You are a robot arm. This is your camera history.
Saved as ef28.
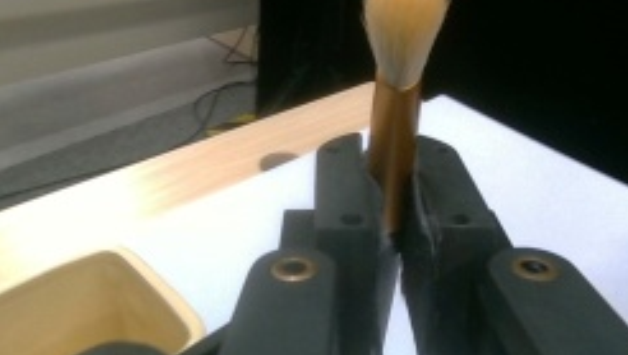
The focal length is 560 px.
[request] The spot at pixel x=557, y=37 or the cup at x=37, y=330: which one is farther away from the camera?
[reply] the spot at pixel x=557, y=37
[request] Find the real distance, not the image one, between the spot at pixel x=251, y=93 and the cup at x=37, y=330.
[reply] about 1886 millimetres
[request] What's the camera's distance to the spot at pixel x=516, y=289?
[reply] about 66 millimetres
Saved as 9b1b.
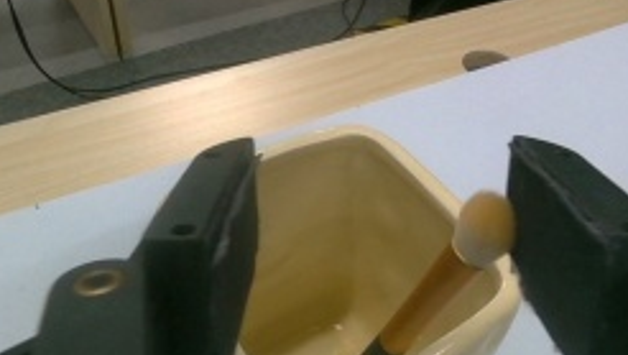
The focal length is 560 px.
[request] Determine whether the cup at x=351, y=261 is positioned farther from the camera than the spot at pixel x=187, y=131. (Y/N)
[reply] N
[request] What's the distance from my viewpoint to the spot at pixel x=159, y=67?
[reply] about 1519 millimetres
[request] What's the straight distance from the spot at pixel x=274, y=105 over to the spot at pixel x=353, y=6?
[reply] about 1536 millimetres
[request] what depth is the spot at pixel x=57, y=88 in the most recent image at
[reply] about 1412 millimetres
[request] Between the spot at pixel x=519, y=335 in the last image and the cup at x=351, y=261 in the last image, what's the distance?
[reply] about 98 millimetres
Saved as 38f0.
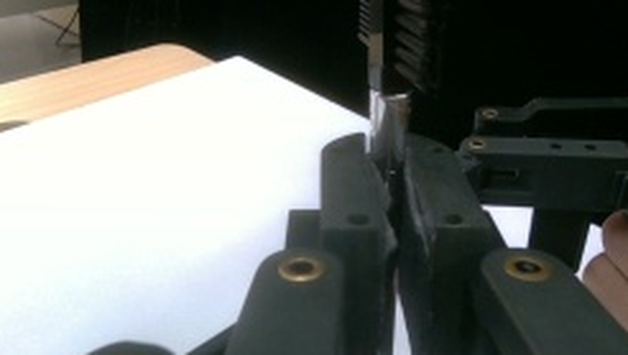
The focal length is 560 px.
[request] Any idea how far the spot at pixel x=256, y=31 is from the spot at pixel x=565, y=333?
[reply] about 1337 millimetres
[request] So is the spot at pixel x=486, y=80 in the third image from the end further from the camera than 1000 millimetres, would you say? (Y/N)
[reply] Y
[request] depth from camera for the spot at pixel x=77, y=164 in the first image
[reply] about 1619 millimetres
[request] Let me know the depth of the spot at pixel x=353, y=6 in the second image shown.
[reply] about 1831 millimetres
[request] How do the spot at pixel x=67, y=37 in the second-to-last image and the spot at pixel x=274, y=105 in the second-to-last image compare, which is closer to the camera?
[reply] the spot at pixel x=274, y=105 in the second-to-last image
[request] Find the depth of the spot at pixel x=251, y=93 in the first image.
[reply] about 2097 millimetres
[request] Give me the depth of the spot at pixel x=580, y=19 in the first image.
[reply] about 1046 millimetres
